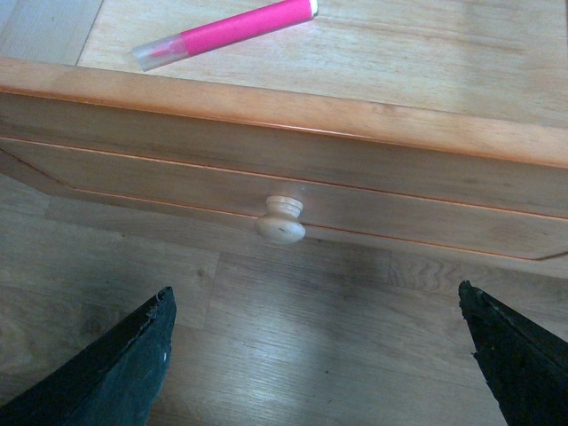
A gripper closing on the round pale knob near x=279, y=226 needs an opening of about 1.9 cm.
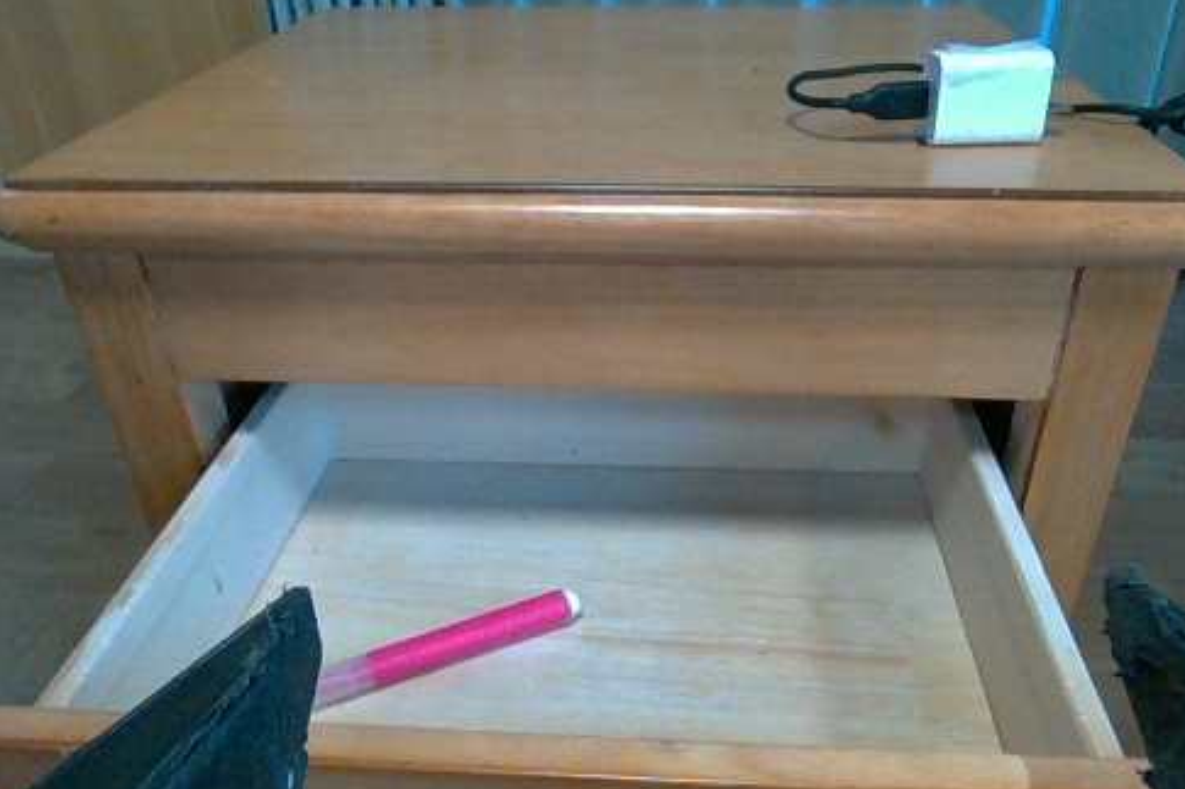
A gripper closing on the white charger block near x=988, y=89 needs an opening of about 4.9 cm.
